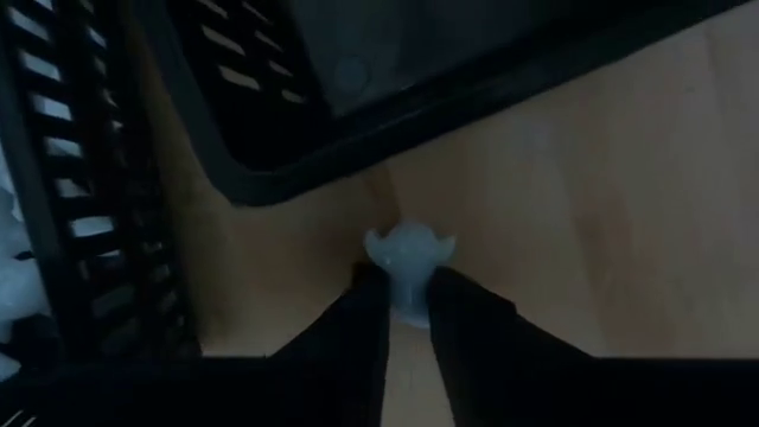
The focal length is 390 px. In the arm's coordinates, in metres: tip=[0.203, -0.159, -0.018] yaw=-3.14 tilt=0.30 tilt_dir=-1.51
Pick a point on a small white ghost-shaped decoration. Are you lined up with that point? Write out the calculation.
Small white ghost-shaped decoration: at (409, 253)
Where the gripper would land: (417, 284)
Error right in the image: about -0.003 m
Error up in the image: about 0.011 m
Image right, in the arm's axes = (cos(yaw), sin(yaw)) = (cos(-3.14), sin(-3.14)) = (-1.000, -0.002)
Image up, in the arm's axes = (-sin(yaw), cos(yaw)) = (0.002, -1.000)
Move = error right * image right + error up * image up = -0.003 * (-1.000, -0.002) + 0.011 * (0.002, -1.000) = (0.003, -0.011) m
New position = tip + move = (0.203, -0.159) + (0.003, -0.011) = (0.206, -0.170) m
Length of the move = sqrt(0.003^2 + (-0.011)^2) = 0.011 m
Lined up (within 0.02 m)? 0.011 < 0.02, so yes
